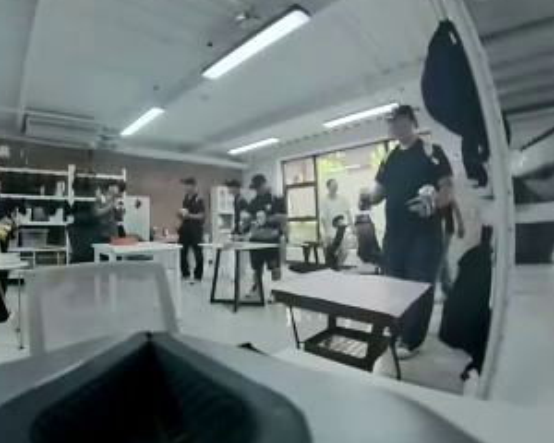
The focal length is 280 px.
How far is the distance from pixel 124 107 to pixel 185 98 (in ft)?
3.729

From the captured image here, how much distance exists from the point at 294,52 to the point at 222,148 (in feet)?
7.814

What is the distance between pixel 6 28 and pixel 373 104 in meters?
5.030

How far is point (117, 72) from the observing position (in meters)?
2.711

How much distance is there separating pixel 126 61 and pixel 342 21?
7.909 ft

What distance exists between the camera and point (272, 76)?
360.2 centimetres

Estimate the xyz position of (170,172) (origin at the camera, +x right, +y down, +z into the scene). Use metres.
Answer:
(-1.925, -0.914, 4.859)

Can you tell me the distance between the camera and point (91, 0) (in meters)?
1.532

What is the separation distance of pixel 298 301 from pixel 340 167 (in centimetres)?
427.0

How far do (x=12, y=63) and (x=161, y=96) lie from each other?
6.944ft

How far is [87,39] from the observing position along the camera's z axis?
6.465 ft

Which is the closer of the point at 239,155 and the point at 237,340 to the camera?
the point at 237,340

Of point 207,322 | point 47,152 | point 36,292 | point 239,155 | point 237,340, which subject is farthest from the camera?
point 239,155

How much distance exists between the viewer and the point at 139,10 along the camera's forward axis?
184.2 centimetres

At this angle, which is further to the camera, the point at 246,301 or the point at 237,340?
the point at 246,301

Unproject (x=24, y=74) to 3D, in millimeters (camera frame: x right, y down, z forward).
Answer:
(-2578, -1635, 1880)

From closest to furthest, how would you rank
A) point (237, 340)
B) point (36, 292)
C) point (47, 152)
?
point (36, 292), point (237, 340), point (47, 152)

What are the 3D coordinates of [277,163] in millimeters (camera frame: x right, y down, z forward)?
(46, -1125, 5544)

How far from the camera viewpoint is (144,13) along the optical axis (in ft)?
6.281

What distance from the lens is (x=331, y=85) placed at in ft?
13.398

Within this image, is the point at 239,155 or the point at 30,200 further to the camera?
the point at 239,155

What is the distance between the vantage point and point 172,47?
2511 millimetres

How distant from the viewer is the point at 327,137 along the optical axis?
5394 mm
